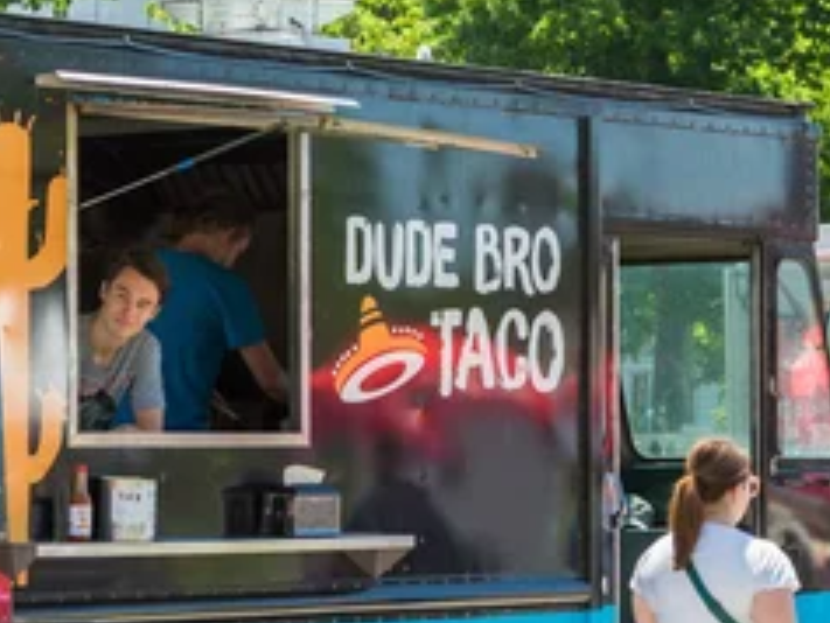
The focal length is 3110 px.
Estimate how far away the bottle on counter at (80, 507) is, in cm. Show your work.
Edge pixels: (79, 463), (79, 541)
Real size ≈ 22.7 cm
Size in pixels = 541 - 463 = 78 px
Distance from the camera = focal length * real size / size in pixels = 3110 * 22.7 / 78 = 905.1 cm
